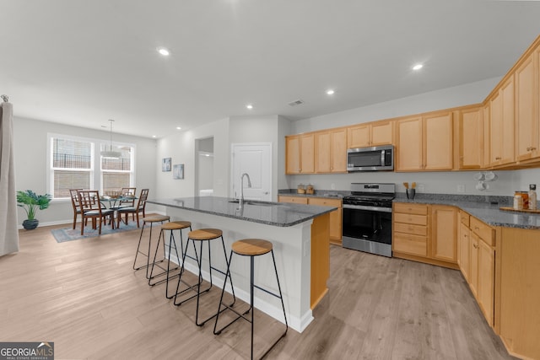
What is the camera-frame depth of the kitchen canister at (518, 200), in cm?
213.6
